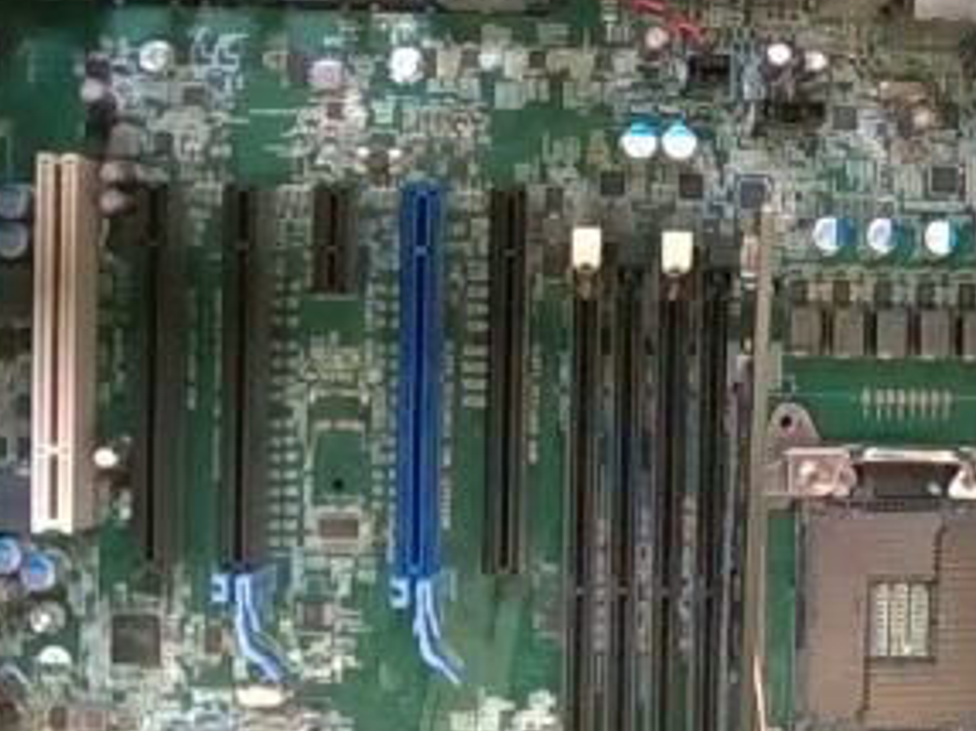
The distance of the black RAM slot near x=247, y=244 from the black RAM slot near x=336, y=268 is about 2 centimetres.
